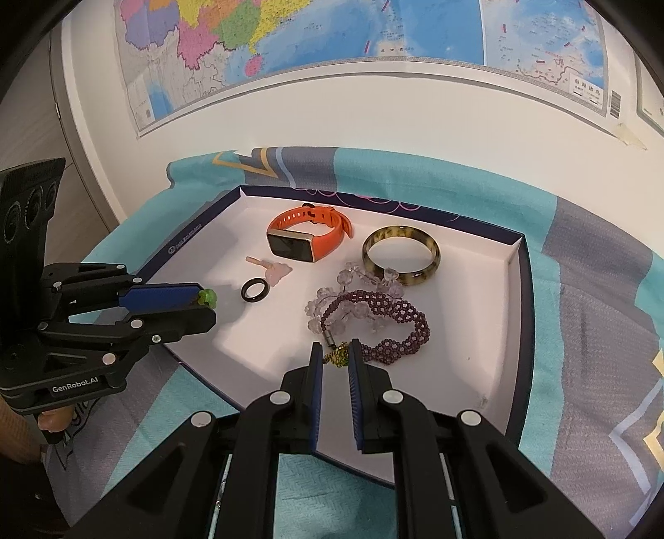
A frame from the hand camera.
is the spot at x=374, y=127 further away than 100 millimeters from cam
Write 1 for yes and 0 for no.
1
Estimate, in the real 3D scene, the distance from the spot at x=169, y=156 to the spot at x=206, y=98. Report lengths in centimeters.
Estimated: 24.0 centimeters.
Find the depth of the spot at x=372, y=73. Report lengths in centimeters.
The camera is 19.2 centimeters from the spot at x=372, y=73.
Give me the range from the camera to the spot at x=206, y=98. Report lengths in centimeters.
Its depth is about 29.7 centimeters.
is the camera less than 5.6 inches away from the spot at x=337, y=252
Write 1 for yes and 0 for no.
0
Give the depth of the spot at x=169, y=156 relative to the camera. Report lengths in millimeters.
Depth: 456 millimeters.
